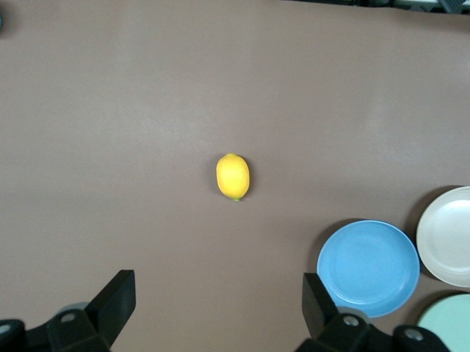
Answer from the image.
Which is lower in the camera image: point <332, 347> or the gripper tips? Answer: Point <332, 347>
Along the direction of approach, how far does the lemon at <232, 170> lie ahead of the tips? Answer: Around 36.8 centimeters
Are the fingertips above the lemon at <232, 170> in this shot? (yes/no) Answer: No
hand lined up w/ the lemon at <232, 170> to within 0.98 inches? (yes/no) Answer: No
